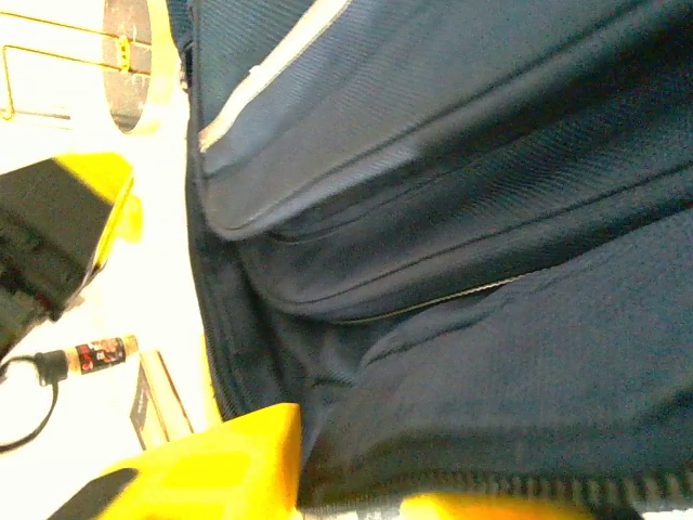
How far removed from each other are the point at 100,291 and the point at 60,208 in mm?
495

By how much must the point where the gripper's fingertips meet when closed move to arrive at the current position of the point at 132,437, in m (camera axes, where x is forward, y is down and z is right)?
(0.508, 0.211, -0.304)

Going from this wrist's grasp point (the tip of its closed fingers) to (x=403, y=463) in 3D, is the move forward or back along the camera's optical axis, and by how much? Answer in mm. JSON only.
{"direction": "back", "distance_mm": 27}

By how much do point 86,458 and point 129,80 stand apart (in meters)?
0.56

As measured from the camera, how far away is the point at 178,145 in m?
0.40

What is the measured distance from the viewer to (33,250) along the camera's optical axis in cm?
20.9

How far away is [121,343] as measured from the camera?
21.02 inches

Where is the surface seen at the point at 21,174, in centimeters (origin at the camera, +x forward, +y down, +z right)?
(20.6, -4.3, -15.9)

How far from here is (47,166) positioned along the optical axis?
0.21m

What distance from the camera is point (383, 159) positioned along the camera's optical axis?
0.12m

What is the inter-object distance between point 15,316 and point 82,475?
58.3 centimetres

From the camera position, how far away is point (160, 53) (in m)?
0.37

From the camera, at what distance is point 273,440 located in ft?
0.24

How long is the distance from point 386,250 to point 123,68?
419 millimetres

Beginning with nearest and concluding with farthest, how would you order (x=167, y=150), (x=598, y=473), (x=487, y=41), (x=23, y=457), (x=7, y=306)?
(x=598, y=473) < (x=487, y=41) < (x=7, y=306) < (x=167, y=150) < (x=23, y=457)

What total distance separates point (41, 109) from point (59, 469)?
22.19 inches

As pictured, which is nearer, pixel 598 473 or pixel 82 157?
pixel 598 473

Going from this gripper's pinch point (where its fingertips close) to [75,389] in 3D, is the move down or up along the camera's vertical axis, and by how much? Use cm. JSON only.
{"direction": "down", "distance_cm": 15.9}

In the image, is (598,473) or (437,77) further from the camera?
(437,77)

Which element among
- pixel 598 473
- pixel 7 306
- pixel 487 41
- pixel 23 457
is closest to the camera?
pixel 598 473

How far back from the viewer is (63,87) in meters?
0.65

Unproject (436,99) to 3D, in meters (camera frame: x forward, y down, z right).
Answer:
(0.101, -0.039, 0.022)

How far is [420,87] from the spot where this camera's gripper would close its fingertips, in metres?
0.08

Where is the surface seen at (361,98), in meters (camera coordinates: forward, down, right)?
(0.118, -0.046, 0.004)

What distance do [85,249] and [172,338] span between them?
0.26m

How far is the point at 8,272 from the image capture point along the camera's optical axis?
0.20 meters

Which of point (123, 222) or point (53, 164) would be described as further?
point (123, 222)
